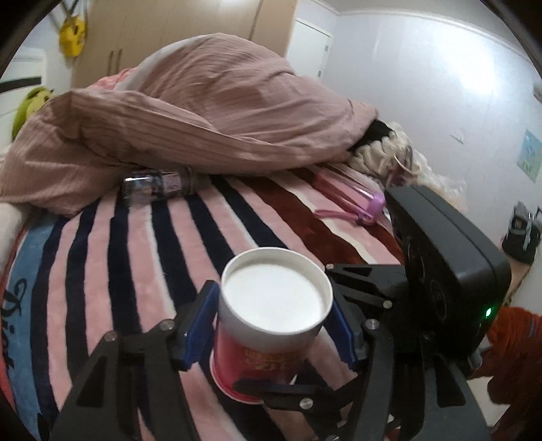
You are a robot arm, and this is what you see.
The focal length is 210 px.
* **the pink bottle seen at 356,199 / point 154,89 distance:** 56 cm
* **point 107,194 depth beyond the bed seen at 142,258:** 9 cm
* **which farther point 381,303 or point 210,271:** Point 210,271
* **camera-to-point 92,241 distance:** 22 cm
